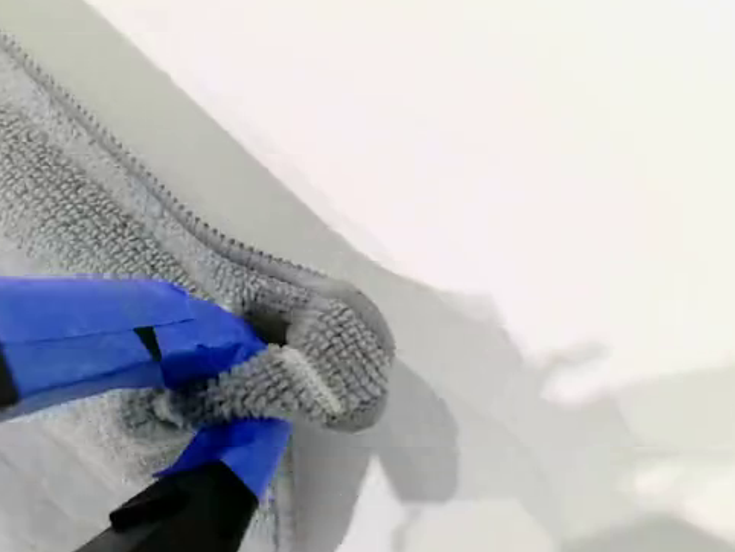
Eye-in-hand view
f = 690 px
[request] Report the depth value at pixel (642, 470). Measure in inches.
[reply] 6.2 in
[request] What depth would a depth sensor at the camera report for pixel (482, 148)? Measure in inches.
[reply] 6.1 in
[request] In this photo, does pixel (705, 217) lie less than 2 in from the point the shot was taken from? Return a boolean.
[reply] false
[request] If I drew a straight line from pixel (449, 52) to pixel (308, 118), how long would it be? Measure in inches.
[reply] 1.5 in
[request] What's the range from the camera to pixel (462, 118)? Measure in inches.
[reply] 6.1 in
